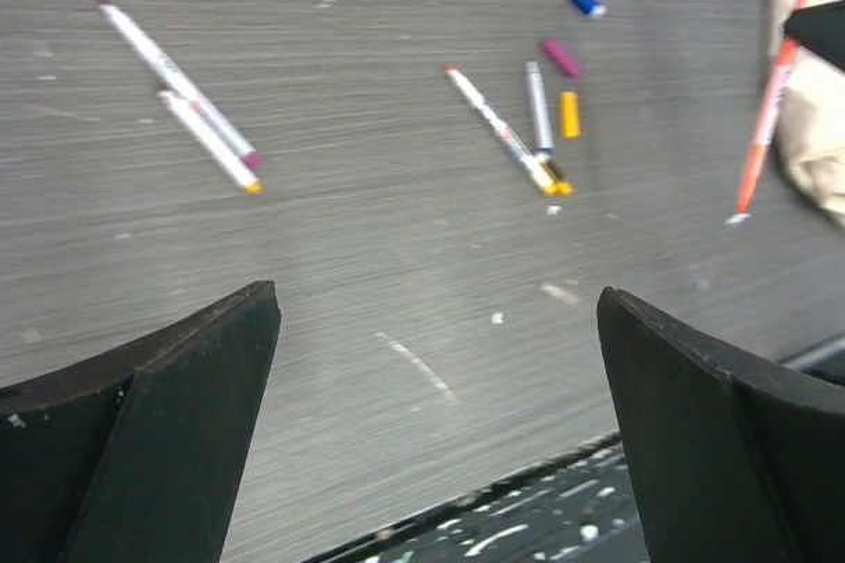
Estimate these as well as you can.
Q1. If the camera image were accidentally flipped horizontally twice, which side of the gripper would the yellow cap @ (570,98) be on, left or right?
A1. Right

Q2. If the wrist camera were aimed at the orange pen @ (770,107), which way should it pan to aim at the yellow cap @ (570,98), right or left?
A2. Left

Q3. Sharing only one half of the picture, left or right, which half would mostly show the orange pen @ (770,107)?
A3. Right

